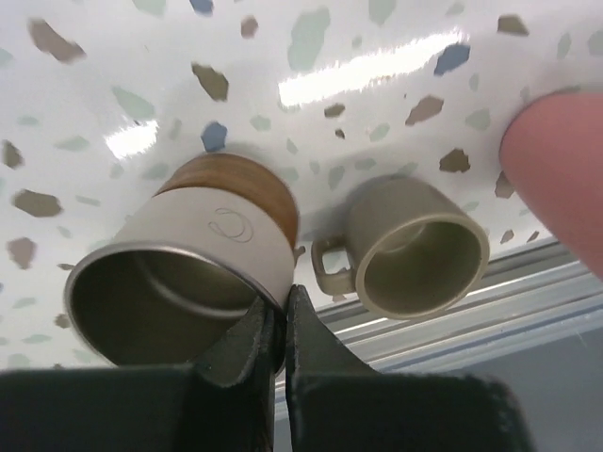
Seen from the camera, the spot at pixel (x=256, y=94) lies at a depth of 0.171 m.
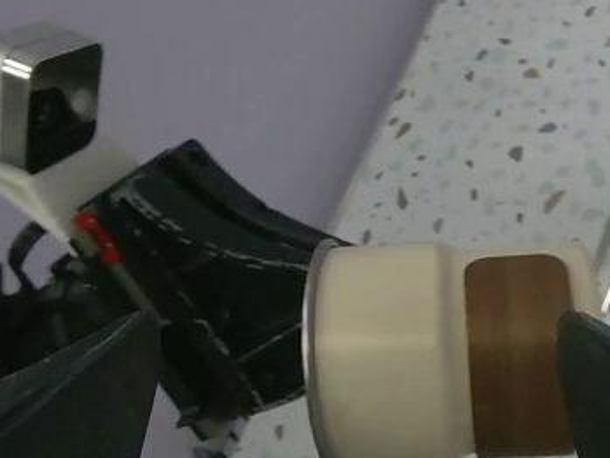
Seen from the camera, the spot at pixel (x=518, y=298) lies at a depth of 0.185 m.
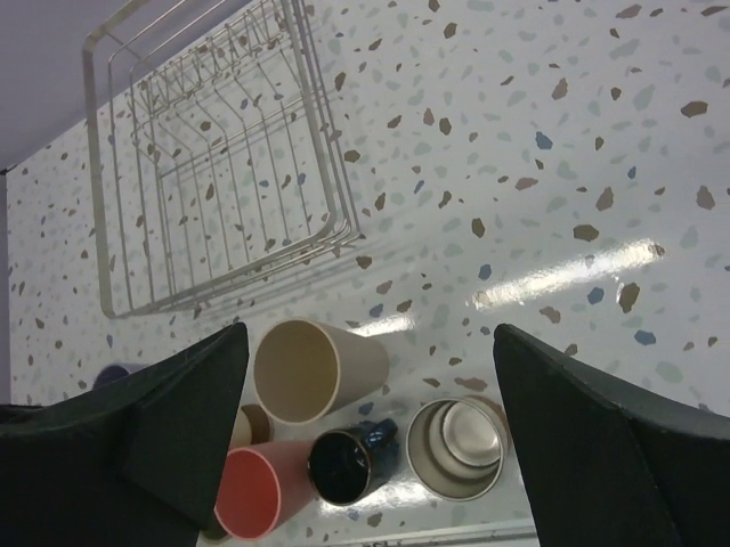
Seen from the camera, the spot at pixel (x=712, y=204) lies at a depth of 0.366 m.
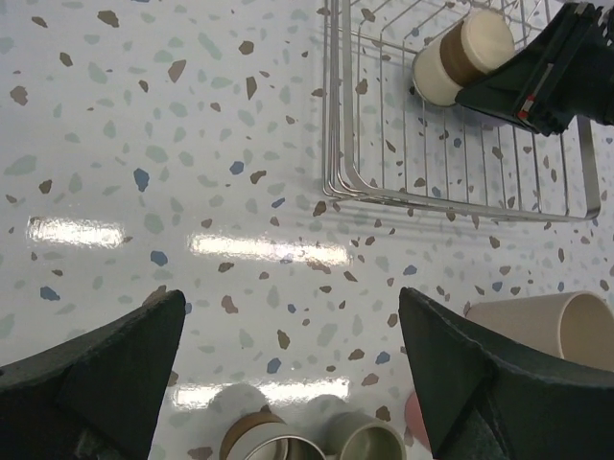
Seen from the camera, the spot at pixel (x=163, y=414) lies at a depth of 0.315 m.
